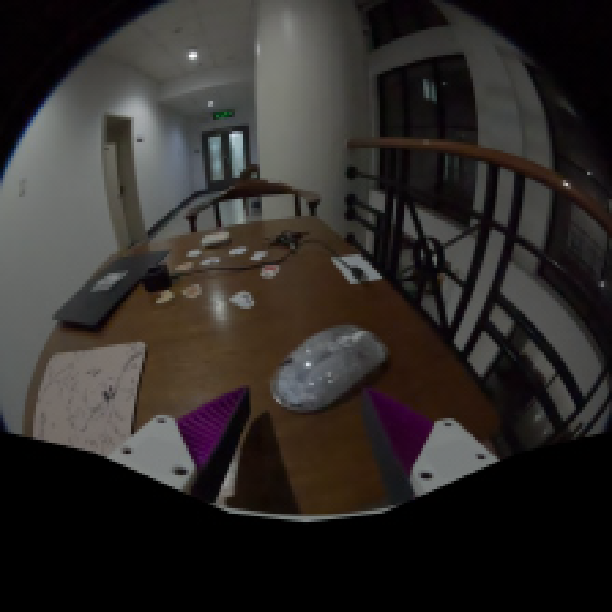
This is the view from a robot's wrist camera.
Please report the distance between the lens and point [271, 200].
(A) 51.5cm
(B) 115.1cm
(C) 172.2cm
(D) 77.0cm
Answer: C
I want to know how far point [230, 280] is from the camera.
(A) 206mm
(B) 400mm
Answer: B
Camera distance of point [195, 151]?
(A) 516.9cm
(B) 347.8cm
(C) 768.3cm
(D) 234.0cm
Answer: A
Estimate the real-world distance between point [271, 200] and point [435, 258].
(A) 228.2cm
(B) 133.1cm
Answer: B
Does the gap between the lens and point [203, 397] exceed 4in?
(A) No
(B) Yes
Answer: B
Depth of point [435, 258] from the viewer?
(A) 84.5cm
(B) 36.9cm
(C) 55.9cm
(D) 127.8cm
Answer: A
